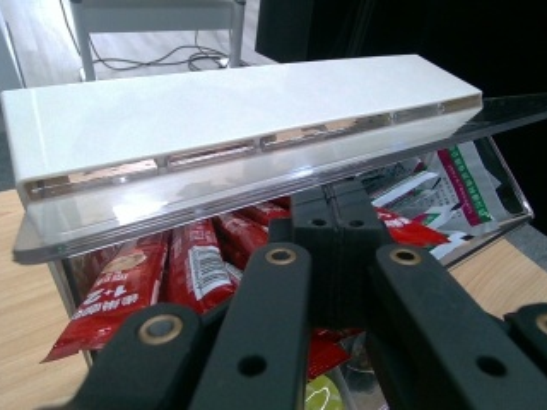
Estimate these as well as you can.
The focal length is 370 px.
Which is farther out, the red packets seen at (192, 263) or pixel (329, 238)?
The red packets seen at (192, 263)
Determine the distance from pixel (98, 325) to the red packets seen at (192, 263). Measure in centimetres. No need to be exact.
About 4 centimetres
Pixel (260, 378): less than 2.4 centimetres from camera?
No
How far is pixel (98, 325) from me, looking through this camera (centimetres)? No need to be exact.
About 11 centimetres
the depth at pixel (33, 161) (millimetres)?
About 136 millimetres
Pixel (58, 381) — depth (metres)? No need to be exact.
About 0.31 metres
